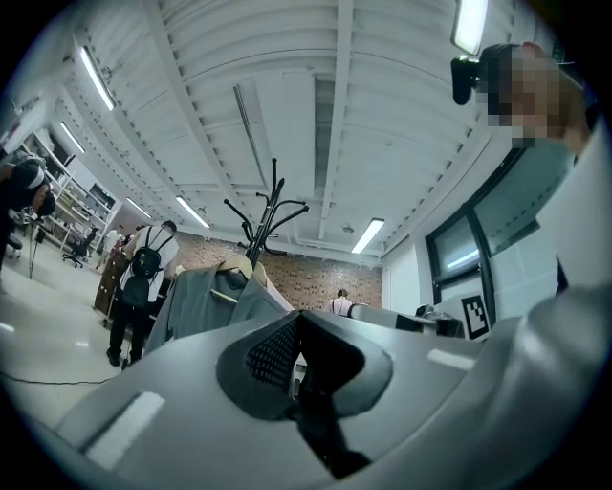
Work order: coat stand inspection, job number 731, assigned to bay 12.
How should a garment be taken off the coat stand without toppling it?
Lift it gently by its hanger
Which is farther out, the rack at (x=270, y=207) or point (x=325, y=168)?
Looks like point (x=325, y=168).
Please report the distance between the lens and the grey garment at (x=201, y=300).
Estimated at 0.37 m.
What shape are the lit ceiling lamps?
Long, narrow rectangles
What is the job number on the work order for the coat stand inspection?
731
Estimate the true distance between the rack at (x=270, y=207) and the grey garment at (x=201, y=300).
I'd say 0.44 m.
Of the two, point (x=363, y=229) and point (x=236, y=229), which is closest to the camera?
Point (x=363, y=229), by the look of it.
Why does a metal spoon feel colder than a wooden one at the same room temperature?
Metal conducts heat away from your hand faster than wood does.
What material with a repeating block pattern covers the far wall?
Brick
